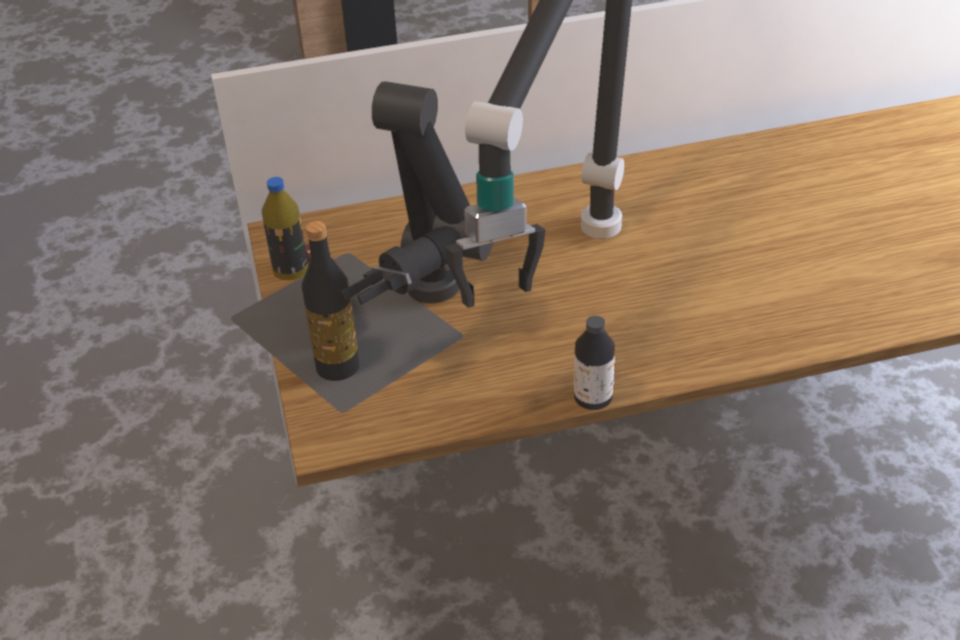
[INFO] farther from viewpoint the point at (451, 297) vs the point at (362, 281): The point at (451, 297)
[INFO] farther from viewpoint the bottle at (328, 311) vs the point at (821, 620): The point at (821, 620)
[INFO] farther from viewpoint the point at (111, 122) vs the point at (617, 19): The point at (111, 122)
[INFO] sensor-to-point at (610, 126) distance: 7.3 feet
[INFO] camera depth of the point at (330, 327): 6.6 feet
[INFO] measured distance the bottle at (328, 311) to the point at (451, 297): 1.0 feet
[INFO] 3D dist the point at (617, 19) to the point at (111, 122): 8.8 feet
